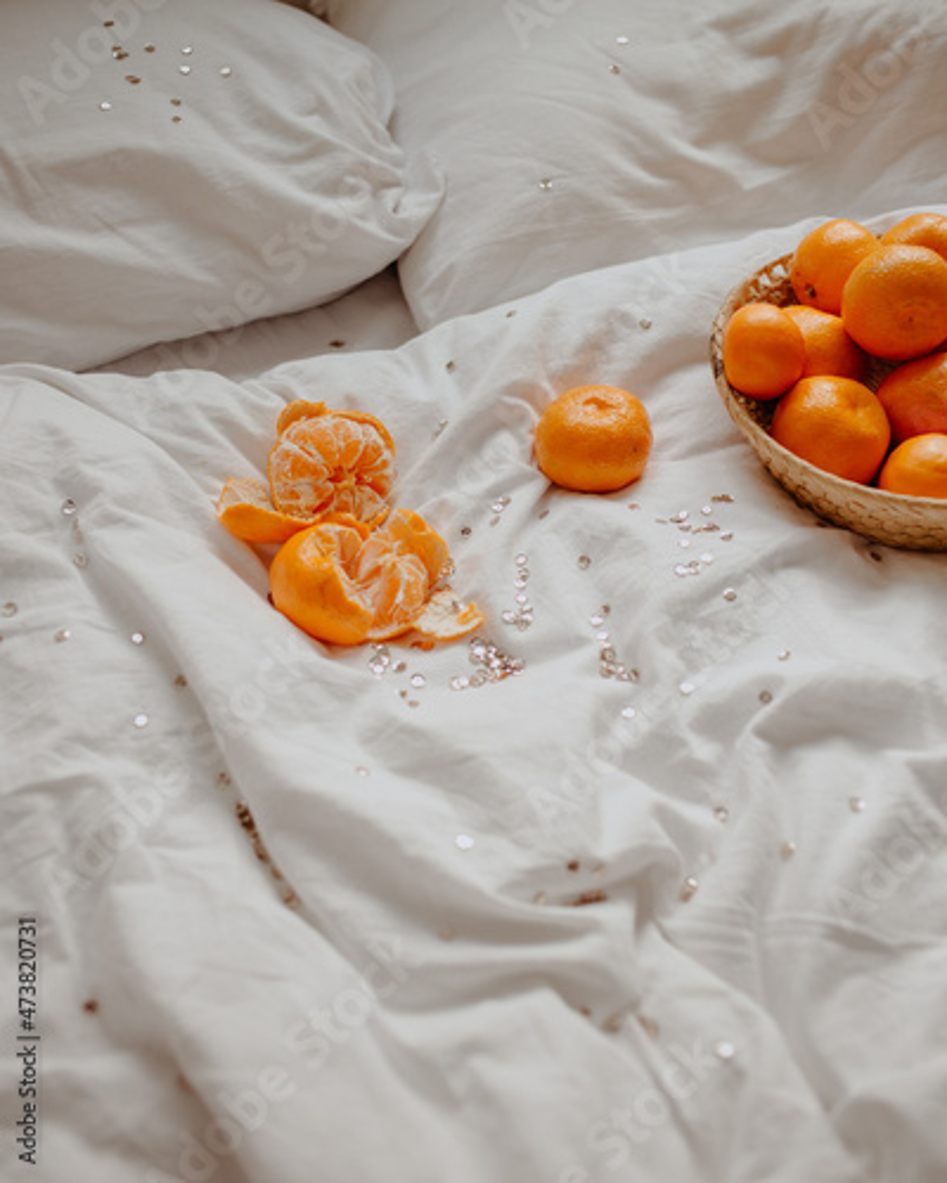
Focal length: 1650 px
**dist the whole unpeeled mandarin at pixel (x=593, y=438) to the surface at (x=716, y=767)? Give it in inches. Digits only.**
7.8

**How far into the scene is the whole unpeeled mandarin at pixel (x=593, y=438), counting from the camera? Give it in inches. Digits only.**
34.1

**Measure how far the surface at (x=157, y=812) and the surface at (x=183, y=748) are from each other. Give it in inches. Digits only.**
1.5

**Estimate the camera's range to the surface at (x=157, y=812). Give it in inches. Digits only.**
28.9

